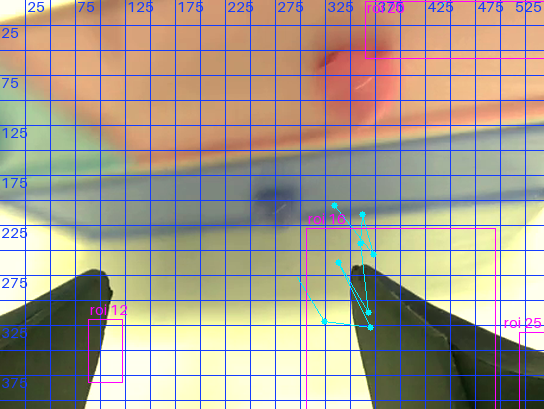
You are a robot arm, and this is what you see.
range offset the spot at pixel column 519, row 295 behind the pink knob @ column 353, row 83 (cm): 10
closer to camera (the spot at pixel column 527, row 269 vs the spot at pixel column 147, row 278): spot at pixel column 527, row 269
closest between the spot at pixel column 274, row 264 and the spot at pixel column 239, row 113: spot at pixel column 239, row 113
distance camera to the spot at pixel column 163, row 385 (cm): 22
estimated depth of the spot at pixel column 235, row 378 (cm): 21
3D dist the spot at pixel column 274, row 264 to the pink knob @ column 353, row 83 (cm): 14
